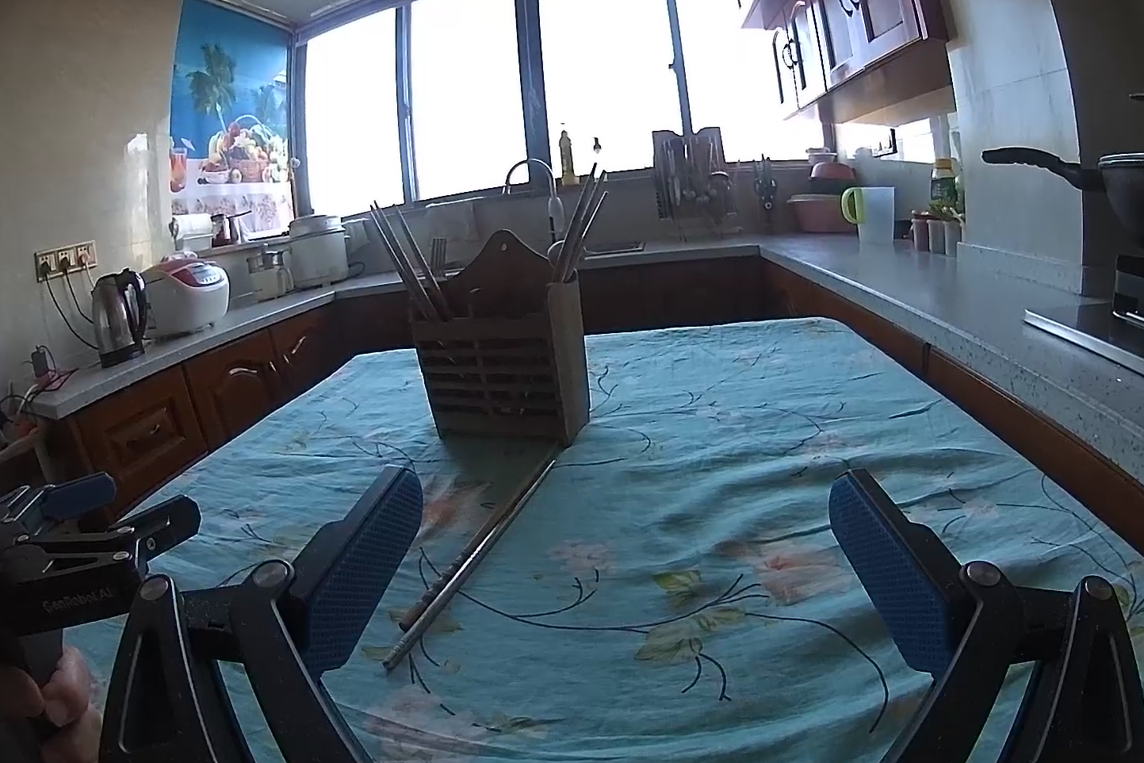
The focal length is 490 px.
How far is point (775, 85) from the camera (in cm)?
178.6
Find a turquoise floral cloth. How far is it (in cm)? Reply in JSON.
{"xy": [667, 637], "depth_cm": 19.7}
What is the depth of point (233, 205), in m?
1.62
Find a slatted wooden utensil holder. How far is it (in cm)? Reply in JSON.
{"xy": [504, 369], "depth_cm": 40.6}
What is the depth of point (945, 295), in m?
0.56
